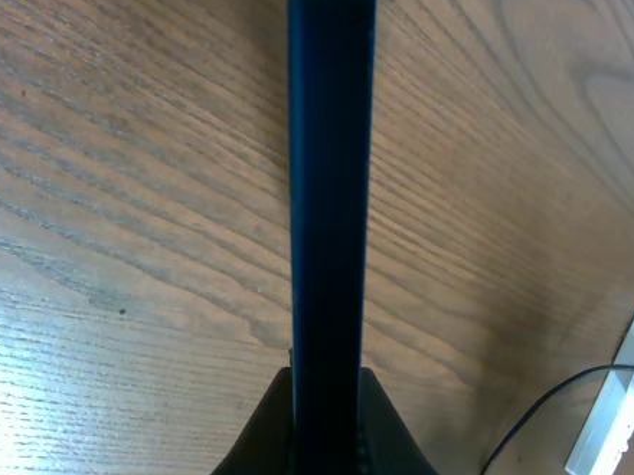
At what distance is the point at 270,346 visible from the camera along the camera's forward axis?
0.853 feet

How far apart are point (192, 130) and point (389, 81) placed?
4.35 inches

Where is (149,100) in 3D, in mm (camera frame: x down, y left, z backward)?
(-58, 70, -197)

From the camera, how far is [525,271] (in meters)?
0.358

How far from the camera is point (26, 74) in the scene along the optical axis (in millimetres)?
174

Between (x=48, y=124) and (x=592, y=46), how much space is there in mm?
349

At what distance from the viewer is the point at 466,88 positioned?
0.917ft

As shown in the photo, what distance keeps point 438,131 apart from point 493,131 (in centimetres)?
4.8

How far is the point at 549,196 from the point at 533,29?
0.401 ft

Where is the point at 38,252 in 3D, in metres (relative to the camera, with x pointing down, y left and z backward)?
(0.006, 0.113, -0.192)

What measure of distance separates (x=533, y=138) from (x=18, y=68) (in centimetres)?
30.2

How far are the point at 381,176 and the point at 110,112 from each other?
0.469 ft

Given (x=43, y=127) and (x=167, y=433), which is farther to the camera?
(x=167, y=433)

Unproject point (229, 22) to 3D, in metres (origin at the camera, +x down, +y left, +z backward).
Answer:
(-0.094, 0.038, -0.203)

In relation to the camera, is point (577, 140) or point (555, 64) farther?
point (577, 140)

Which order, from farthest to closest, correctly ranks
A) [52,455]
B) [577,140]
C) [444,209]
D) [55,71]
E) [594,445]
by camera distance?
[594,445] → [577,140] → [444,209] → [52,455] → [55,71]

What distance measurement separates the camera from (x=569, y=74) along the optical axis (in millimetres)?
323

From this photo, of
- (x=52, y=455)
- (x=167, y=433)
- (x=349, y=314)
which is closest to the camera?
(x=349, y=314)

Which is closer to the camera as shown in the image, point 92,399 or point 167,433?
point 92,399

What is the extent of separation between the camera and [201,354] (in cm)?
24.1

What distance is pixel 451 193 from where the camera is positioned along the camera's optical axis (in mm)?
297

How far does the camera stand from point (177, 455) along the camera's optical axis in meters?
0.250

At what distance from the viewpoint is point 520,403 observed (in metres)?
0.408
